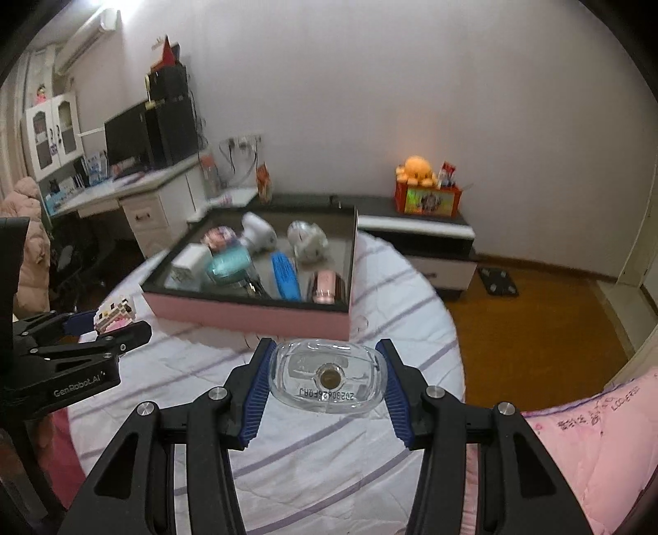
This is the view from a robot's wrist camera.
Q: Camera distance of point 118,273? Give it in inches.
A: 63.2 inches
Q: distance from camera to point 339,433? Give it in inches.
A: 7.8 inches
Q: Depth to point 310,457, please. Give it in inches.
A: 7.1 inches
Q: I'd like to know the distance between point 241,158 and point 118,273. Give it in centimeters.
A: 142.4 centimeters
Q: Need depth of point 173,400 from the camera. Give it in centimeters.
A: 21.8 centimeters
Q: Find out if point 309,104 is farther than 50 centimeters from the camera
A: yes
